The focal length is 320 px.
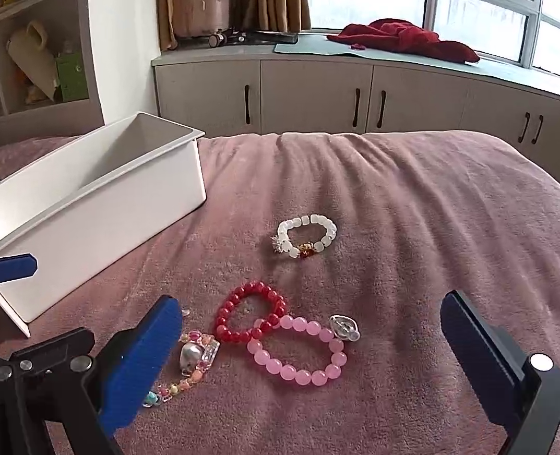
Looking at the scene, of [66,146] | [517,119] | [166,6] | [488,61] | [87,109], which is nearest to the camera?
[66,146]

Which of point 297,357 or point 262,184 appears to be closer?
point 297,357

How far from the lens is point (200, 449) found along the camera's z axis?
178 mm

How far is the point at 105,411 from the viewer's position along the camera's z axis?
0.206 ft

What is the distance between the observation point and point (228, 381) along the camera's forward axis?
223mm

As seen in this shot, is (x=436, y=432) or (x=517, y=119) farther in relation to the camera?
(x=517, y=119)

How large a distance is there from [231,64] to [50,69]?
549mm

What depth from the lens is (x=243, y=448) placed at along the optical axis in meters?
0.18

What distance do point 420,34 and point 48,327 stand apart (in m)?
1.33

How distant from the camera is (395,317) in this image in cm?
25.2

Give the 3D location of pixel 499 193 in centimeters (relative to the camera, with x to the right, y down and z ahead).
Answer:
(28.9, -4.0, 35.3)

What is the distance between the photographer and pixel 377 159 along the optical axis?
462mm

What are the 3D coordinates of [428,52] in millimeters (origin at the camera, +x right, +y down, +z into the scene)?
(548, -656, 983)

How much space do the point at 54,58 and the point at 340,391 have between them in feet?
3.06

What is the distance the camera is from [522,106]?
88.8 centimetres

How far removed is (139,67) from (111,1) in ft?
0.82

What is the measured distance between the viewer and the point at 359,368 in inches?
8.84
